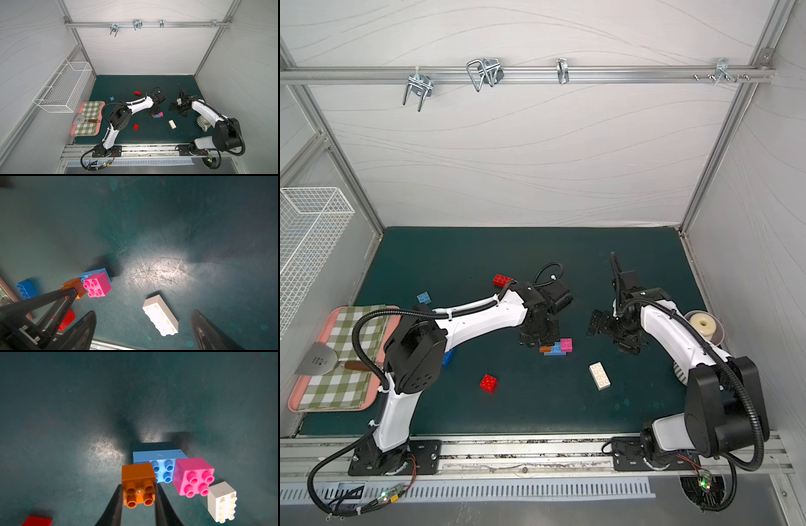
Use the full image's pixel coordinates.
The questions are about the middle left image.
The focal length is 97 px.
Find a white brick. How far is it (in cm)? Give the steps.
Position in the image: (161, 316)
Opposite edges: (152, 322), (170, 310)
Size in pixels = √((170 − 152)² + (322 − 310)²) = 22 px
Physical size ≈ 3.7 cm
Depth = focal length × physical size / size in pixels = 97 × 3.7 / 22 = 16.3 cm
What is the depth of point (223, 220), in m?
0.107
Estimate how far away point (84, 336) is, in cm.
8.2
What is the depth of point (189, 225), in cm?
11.9
